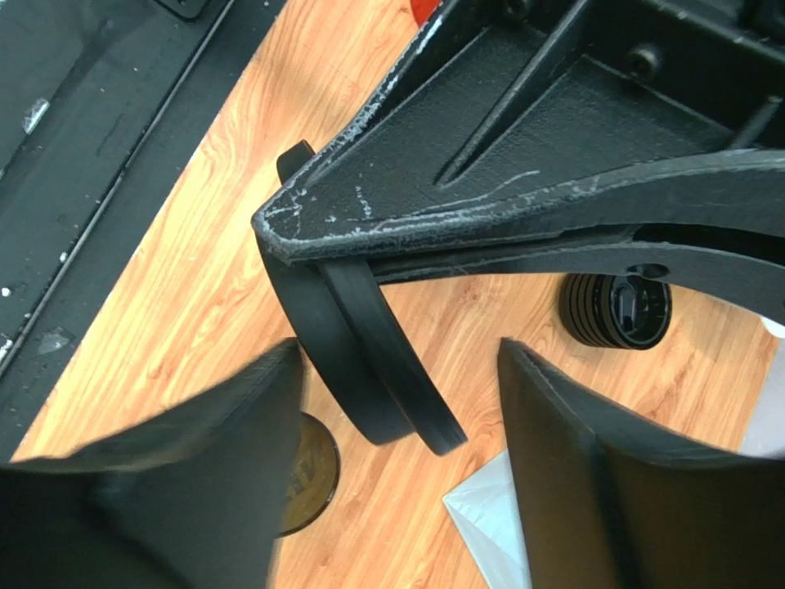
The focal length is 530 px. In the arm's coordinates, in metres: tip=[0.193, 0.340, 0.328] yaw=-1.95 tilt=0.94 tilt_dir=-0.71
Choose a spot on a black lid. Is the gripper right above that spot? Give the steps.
Black lid: at (370, 362)
Where the gripper would land: (248, 309)
Error right in the picture ≈ -0.023 m (measured in the arm's xy plane; from this camera angle, the point appears right of the landing spot)
Error up in the picture ≈ 0.004 m
Picture right, in the arm's axes = (cos(yaw), sin(yaw)) = (cos(-1.95), sin(-1.95)) = (-0.370, -0.929)
Picture up, in the arm's axes = (-sin(yaw), cos(yaw)) = (0.929, -0.370)
Move = error right × picture right + error up × picture up = -0.023 × (-0.370, -0.929) + 0.004 × (0.929, -0.370) = (0.012, 0.020) m
New position = tip + move = (0.193, 0.340) + (0.012, 0.020) = (0.205, 0.360) m
Length of the move = √(0.012² + 0.020²) = 0.023 m
Lined up (within 0.02 m)? 0.023 ≥ 0.02, so no
